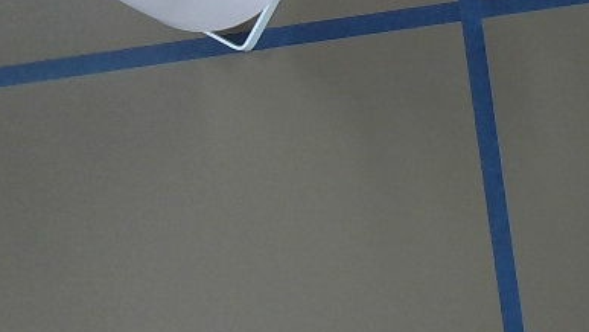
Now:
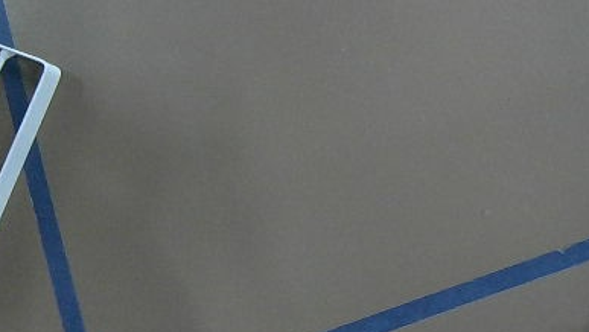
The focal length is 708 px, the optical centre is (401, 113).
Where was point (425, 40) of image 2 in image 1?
out of view
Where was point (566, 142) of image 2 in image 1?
out of view
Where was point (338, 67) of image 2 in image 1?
out of view
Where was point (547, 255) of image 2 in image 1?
out of view
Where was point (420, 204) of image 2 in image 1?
out of view
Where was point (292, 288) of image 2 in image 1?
out of view
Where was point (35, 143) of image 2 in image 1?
out of view
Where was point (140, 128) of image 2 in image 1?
out of view
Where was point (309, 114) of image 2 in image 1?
out of view
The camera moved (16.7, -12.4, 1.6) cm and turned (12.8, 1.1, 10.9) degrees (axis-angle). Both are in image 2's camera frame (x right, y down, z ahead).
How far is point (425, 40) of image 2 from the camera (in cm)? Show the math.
Match in image 1: out of view, so can't triangulate
Estimated depth ≈ 36.2 cm
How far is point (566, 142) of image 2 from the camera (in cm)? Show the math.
Match in image 1: out of view, so can't triangulate
Estimated depth ≈ 35.0 cm
